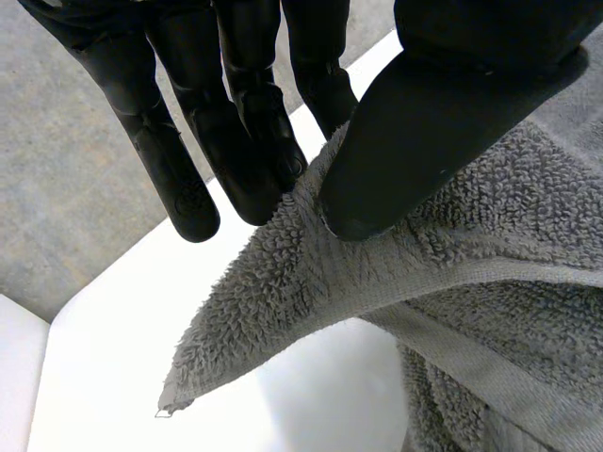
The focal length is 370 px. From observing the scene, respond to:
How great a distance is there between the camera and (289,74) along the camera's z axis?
0.700 metres

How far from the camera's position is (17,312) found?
568 mm

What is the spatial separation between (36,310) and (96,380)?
286mm

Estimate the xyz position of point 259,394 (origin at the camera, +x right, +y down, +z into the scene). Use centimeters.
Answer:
(-3.4, 13.0, 29.1)

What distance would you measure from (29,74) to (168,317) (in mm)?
404

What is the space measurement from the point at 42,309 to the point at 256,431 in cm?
53.5

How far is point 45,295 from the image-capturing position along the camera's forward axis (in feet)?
2.023

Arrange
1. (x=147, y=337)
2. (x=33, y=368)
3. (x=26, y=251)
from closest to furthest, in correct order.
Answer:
(x=147, y=337) < (x=33, y=368) < (x=26, y=251)

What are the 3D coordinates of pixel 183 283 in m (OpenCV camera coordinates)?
(-0.154, 0.071, 0.477)

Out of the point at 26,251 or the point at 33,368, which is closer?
the point at 33,368

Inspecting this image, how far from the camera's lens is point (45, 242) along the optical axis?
594 millimetres

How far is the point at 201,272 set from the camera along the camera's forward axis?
47.3cm

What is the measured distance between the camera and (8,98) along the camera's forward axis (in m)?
0.516

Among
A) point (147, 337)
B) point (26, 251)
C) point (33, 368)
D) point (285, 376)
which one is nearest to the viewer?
point (285, 376)

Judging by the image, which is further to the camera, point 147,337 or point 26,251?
point 26,251

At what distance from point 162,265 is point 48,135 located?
0.860 ft

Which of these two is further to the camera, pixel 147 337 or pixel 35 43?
pixel 35 43

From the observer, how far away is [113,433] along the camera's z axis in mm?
345

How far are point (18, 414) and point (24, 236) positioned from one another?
273 mm

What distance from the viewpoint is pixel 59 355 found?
0.512 m

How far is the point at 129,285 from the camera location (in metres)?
0.553

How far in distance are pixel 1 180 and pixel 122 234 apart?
0.184 metres

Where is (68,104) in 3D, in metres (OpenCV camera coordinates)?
(-0.351, -0.188, 0.550)
